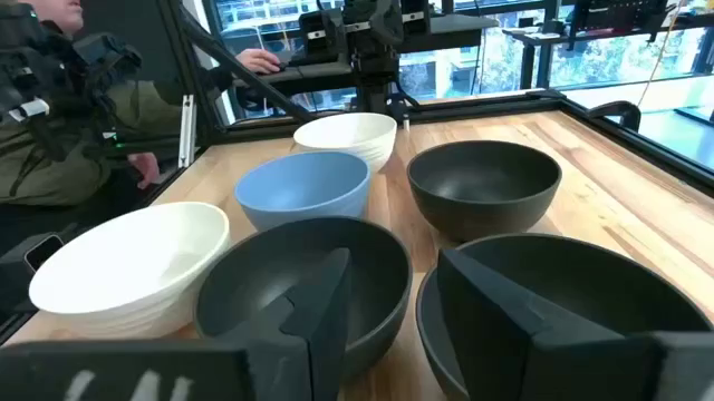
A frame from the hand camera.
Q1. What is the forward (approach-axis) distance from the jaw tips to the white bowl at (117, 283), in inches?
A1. 7.2 inches

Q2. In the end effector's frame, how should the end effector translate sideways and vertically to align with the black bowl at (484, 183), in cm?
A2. 13.8 centimetres right / 8.0 centimetres down

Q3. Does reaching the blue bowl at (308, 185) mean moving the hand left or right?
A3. left

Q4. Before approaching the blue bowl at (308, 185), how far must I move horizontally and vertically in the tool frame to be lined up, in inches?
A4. 3.3 inches left / 3.7 inches down

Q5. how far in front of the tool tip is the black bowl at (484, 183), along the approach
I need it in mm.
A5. 326 millimetres

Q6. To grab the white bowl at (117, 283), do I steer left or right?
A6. left

